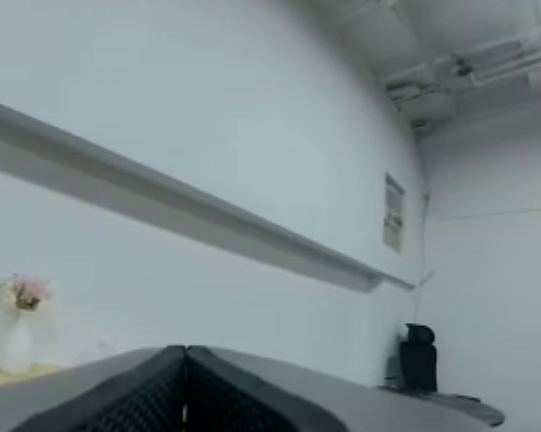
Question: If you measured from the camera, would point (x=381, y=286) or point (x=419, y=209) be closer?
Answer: point (x=381, y=286)

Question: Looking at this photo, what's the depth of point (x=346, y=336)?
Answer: 2.12 m

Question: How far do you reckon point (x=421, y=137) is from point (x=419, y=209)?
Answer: 0.83 m

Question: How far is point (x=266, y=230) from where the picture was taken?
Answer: 1.54 m

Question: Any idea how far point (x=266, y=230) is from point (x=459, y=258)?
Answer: 2.07 m

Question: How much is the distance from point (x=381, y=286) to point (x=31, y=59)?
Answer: 2.58 m

